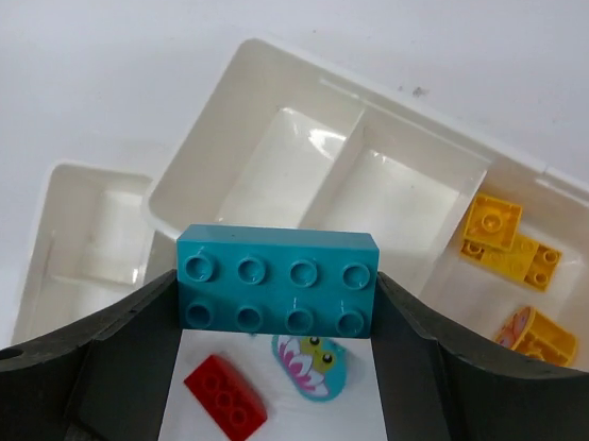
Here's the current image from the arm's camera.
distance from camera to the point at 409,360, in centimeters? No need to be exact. About 9 cm.
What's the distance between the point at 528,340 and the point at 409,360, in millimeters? About 218 mm.
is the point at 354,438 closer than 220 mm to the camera No.
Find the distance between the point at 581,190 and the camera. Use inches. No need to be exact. About 9 in.
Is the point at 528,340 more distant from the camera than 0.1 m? Yes.
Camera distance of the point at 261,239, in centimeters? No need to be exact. About 13 cm.
